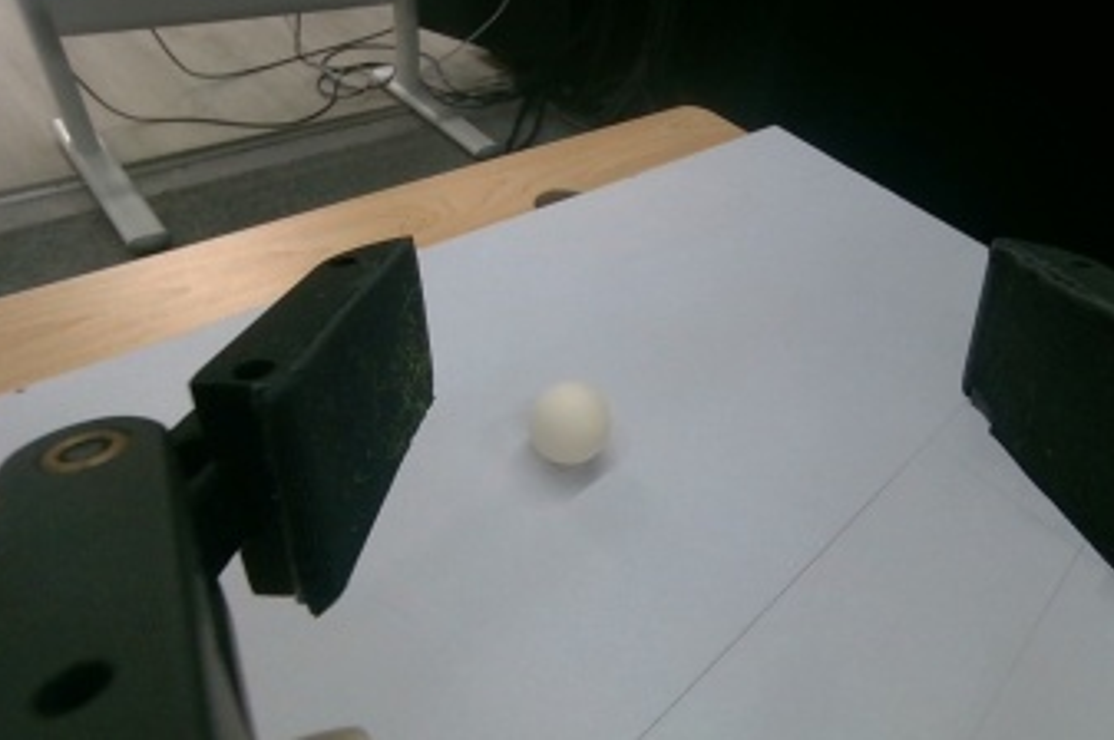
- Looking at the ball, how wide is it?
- 0.037 metres
